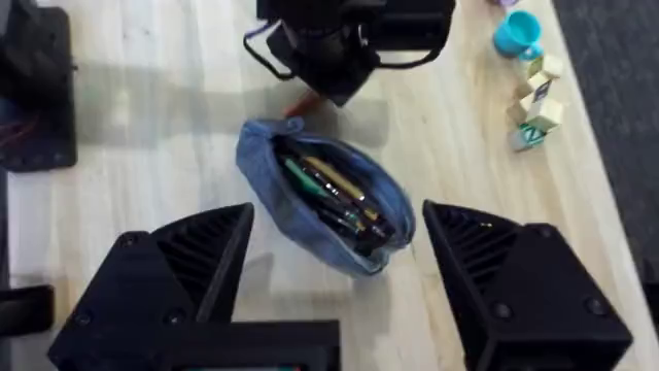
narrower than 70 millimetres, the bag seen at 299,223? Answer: no
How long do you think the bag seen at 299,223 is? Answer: The true length of the bag seen at 299,223, not its pixel size, is 225 millimetres.
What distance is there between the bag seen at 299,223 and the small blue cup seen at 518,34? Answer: The bag seen at 299,223 and the small blue cup seen at 518,34 are 437 millimetres apart.
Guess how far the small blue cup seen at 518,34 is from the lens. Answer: In this image, the depth of the small blue cup seen at 518,34 is roughly 557 millimetres.
